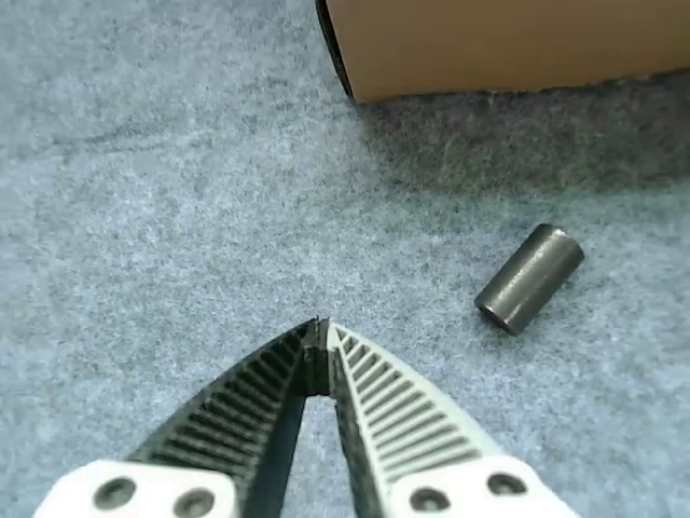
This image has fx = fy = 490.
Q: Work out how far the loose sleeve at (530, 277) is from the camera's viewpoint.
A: 15.1 centimetres
